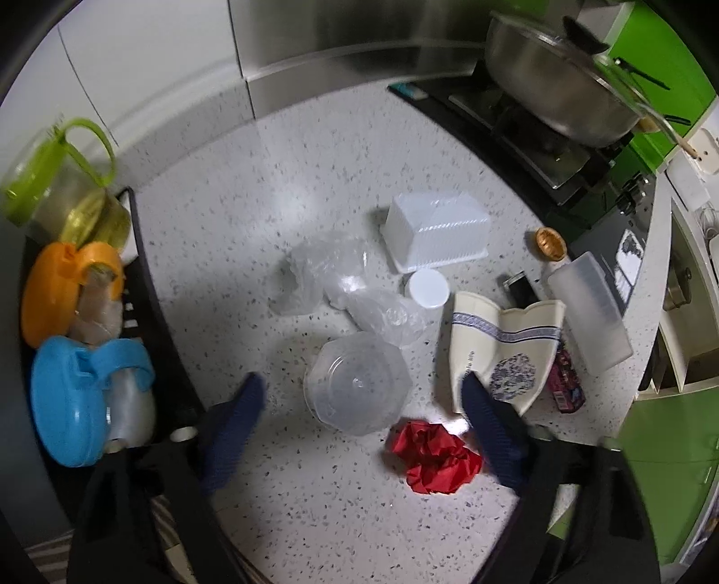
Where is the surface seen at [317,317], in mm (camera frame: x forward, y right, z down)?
(196, -32, 9)

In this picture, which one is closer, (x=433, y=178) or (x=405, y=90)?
(x=433, y=178)

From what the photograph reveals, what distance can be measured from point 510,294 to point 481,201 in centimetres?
9.9

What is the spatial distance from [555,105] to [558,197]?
0.364 ft

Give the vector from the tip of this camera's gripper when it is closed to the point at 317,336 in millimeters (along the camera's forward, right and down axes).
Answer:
(61, -31, -13)

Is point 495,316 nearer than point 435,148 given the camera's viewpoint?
Yes

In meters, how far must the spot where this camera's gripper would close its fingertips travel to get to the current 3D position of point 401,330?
0.053

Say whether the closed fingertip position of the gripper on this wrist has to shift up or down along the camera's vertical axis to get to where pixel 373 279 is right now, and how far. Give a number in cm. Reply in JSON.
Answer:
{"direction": "up", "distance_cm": 5.4}

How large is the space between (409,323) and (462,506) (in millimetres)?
148

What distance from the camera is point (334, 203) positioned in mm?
227

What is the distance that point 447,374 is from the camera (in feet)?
0.621

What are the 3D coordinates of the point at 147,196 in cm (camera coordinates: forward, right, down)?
(22.0, -23.8, -12.0)

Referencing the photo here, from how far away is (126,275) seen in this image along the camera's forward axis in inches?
7.32

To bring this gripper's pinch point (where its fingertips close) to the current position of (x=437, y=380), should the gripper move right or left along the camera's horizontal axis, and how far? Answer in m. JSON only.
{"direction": "right", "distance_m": 0.054}

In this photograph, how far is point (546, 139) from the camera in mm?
256

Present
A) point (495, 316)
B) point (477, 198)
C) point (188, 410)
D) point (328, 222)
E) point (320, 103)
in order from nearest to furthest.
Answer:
point (188, 410) < point (495, 316) < point (328, 222) < point (477, 198) < point (320, 103)

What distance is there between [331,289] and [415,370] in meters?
0.081

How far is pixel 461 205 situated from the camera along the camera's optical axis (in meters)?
0.183

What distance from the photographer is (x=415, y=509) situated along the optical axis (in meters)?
0.156

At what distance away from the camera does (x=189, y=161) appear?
0.236m

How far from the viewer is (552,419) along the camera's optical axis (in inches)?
7.14

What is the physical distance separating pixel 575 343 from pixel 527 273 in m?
0.085

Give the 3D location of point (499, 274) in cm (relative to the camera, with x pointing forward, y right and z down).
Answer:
(21.8, 12.0, -2.7)

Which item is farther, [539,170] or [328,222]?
[539,170]

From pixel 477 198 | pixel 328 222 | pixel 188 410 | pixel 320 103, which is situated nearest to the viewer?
pixel 188 410

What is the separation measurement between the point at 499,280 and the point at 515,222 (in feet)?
0.248

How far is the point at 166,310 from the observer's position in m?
0.187
